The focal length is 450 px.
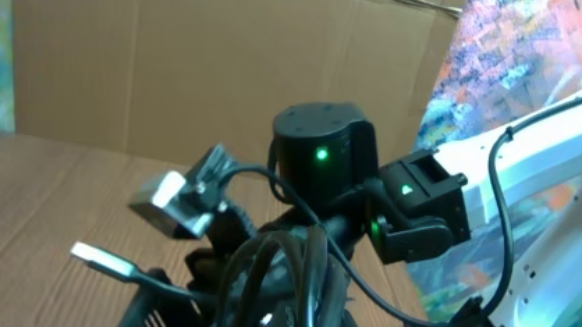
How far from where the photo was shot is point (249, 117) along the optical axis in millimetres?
940

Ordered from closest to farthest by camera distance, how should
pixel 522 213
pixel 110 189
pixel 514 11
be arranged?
pixel 110 189 → pixel 514 11 → pixel 522 213

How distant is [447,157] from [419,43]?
1.954 ft

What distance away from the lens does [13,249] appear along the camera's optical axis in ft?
2.113

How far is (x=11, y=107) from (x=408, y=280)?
82.8 centimetres

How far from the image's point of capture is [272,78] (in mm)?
907

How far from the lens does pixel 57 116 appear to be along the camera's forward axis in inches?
36.56

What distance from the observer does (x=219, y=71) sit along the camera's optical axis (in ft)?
2.940

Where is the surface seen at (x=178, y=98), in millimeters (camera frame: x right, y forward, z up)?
(-221, 916, 130)

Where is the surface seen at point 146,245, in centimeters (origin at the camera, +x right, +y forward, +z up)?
(-22.2, 71.7, -12.8)

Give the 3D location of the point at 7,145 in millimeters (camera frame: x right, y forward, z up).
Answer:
(-531, 882, 34)

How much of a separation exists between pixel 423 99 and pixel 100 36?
2.113 ft

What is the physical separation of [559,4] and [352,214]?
81.9cm

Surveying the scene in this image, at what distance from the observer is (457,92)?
3.151 feet

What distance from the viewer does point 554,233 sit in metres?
0.438

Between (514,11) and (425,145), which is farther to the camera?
(425,145)

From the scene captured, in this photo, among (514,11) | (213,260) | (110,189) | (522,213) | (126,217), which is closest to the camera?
(213,260)

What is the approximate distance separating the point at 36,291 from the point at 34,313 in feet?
0.127

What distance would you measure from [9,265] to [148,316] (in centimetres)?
41.1

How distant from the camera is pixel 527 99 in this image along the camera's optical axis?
38.20 inches

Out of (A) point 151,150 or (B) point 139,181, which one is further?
(A) point 151,150

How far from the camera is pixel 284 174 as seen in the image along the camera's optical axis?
1.072ft

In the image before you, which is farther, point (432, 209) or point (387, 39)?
point (387, 39)
